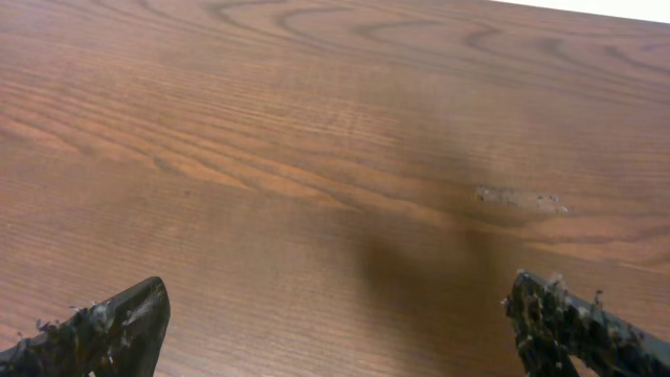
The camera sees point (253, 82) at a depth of 38 cm.
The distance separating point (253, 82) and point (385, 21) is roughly 19 cm.
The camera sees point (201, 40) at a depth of 42 cm.
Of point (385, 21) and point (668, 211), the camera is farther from point (385, 21).
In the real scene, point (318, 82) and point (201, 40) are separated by 16 cm, point to point.
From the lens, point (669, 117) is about 36 cm away.
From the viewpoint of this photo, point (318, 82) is 38 cm away.
